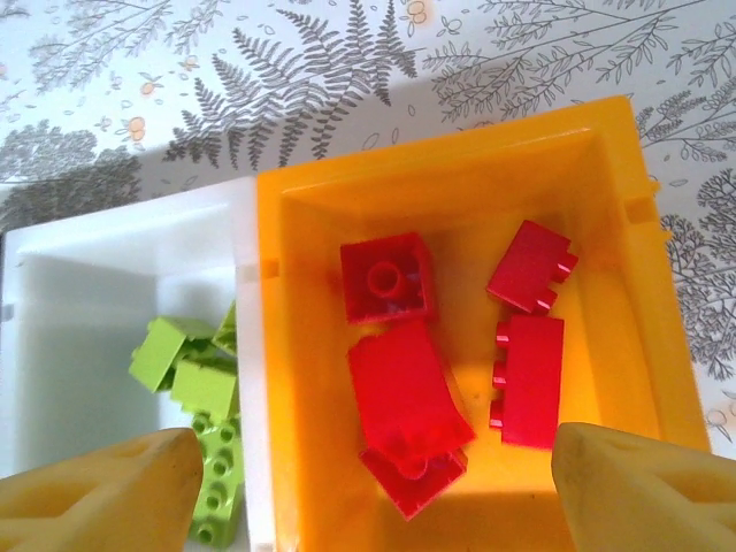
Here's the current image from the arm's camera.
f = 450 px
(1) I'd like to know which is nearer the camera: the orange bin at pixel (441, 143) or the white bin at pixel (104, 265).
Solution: orange bin
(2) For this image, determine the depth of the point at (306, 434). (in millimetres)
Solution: 145
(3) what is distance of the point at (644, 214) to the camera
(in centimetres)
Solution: 12.1
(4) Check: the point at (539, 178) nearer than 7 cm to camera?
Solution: no
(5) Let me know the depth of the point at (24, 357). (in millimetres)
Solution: 180
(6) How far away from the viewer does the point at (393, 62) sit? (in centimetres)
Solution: 23.5
